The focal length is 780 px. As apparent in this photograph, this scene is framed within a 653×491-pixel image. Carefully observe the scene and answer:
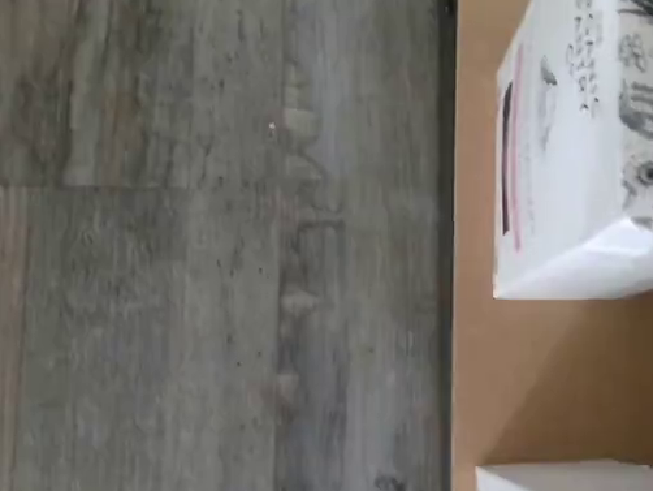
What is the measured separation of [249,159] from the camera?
47.1 centimetres

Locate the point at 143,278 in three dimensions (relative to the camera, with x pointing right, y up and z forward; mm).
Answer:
(-105, -19, 457)

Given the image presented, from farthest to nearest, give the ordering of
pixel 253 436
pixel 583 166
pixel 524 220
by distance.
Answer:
pixel 253 436 > pixel 524 220 > pixel 583 166

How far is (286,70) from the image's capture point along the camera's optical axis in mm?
482

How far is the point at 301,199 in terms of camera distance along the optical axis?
1.534 feet

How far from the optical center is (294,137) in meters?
0.47

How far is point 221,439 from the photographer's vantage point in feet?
1.45

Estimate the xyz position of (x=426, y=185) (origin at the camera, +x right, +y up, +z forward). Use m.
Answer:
(0.060, 0.036, 0.470)

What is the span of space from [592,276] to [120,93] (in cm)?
30.6

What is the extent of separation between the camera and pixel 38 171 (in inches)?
18.47

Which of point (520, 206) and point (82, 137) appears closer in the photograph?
point (520, 206)

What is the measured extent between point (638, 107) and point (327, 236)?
26.7cm

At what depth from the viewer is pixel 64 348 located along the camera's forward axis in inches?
17.73

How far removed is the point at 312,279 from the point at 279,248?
27 mm

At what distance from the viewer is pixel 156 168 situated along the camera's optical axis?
1.541ft

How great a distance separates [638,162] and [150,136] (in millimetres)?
327

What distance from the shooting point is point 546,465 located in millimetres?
350

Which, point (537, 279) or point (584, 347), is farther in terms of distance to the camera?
point (584, 347)

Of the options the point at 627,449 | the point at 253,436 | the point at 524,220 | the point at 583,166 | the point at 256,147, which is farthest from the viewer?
the point at 256,147

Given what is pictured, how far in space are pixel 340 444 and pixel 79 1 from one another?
0.30m

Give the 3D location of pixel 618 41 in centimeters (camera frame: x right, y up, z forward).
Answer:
(8.1, 5.7, 21.8)

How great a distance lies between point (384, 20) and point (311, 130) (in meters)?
0.08
